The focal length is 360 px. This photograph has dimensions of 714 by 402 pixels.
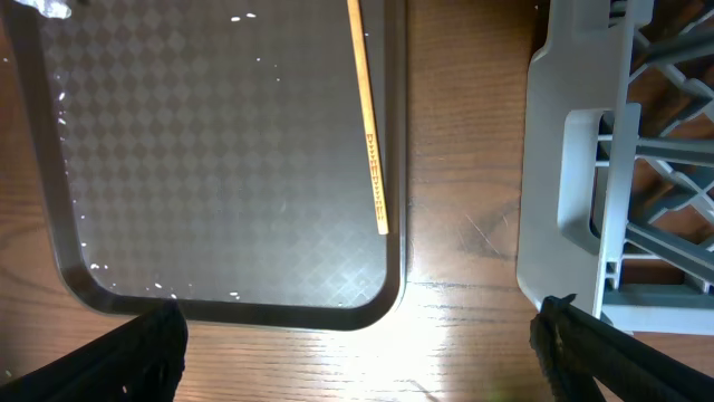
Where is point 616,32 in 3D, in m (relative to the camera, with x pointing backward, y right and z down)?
(-0.140, 0.103, -0.065)

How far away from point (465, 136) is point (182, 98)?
211 mm

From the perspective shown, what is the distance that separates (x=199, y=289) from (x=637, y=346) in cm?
30.6

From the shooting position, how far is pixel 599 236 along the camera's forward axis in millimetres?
180

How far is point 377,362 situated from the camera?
29.6cm

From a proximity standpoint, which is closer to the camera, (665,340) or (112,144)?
(665,340)

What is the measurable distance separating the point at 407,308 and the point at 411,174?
0.105 m

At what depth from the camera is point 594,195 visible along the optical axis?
0.611 ft

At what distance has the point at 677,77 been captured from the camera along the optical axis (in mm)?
208

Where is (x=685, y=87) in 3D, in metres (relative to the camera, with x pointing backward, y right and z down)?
(-0.209, 0.193, -0.065)

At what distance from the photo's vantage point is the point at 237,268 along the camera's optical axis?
0.296 meters

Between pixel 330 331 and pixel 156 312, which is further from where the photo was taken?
pixel 330 331

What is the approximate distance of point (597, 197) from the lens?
0.185 metres

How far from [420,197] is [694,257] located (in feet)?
0.490

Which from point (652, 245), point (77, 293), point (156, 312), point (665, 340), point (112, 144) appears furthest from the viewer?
point (77, 293)

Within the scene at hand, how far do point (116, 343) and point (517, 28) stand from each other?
0.847 ft

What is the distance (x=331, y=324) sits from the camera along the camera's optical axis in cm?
28.7

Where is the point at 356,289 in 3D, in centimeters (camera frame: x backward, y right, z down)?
(-28.3, 0.2, 7.0)

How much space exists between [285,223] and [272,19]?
0.147 m

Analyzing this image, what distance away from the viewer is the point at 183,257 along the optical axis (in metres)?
0.302

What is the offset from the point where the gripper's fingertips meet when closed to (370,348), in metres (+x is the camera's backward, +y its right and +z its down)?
(-0.199, 0.014, 0.087)

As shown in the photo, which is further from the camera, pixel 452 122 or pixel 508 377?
pixel 508 377

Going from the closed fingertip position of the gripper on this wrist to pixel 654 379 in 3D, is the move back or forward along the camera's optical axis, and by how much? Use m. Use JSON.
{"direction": "back", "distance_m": 0.035}

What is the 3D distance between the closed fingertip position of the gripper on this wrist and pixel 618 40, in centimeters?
14.8

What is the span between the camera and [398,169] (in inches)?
10.12

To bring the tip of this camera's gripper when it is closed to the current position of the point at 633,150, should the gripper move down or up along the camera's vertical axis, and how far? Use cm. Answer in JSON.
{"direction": "up", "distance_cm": 5.5}

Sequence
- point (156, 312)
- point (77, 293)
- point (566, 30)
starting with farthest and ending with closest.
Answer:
point (77, 293), point (566, 30), point (156, 312)
